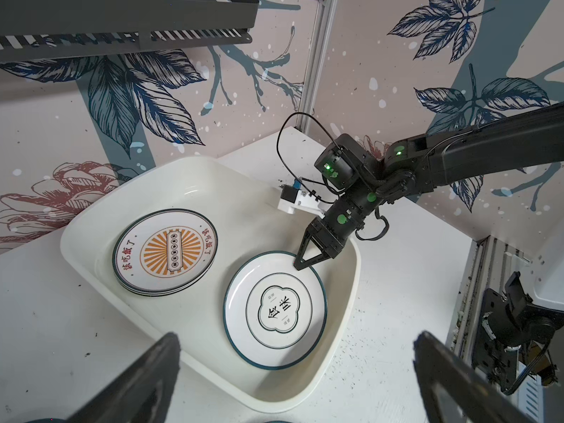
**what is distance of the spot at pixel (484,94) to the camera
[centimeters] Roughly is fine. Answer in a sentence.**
The spot at pixel (484,94) has a depth from the camera of 54 centimeters.

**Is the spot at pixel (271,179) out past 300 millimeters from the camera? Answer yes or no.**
Yes

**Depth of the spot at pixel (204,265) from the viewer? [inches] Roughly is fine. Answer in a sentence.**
Along the camera's viewing axis, the spot at pixel (204,265) is 19 inches out.

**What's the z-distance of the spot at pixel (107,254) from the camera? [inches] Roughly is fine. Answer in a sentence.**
The distance from the camera to the spot at pixel (107,254) is 18 inches.

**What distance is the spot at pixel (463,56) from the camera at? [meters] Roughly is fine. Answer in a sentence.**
Relative to the camera, the spot at pixel (463,56) sits at a depth of 0.53 meters.

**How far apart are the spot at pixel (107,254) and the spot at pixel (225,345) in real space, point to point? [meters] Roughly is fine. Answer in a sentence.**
The spot at pixel (107,254) and the spot at pixel (225,345) are 0.27 meters apart.

